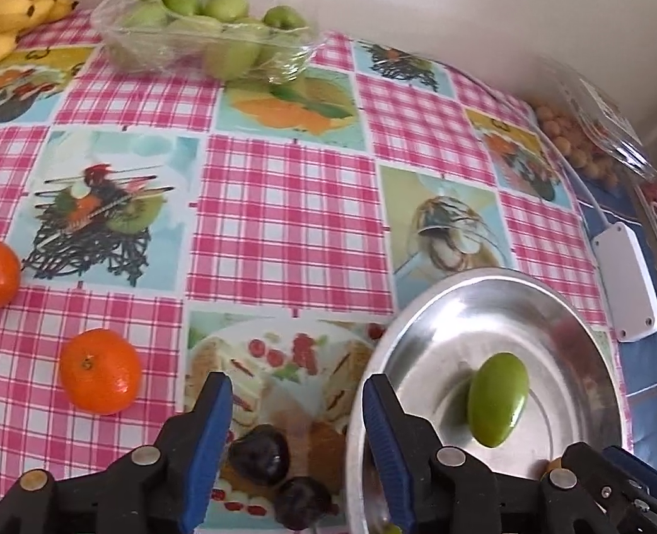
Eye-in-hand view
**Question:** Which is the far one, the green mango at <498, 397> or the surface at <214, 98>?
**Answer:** the surface at <214, 98>

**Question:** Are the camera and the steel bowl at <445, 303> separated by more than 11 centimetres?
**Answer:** yes

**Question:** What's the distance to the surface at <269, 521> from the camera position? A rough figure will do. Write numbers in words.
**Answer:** sixteen centimetres

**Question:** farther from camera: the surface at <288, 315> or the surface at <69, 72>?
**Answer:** the surface at <69, 72>

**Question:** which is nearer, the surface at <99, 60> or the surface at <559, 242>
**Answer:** the surface at <99, 60>

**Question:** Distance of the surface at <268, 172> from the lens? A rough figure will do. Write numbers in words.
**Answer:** twenty-five centimetres

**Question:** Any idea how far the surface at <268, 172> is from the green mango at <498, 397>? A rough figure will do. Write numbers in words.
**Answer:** twenty centimetres

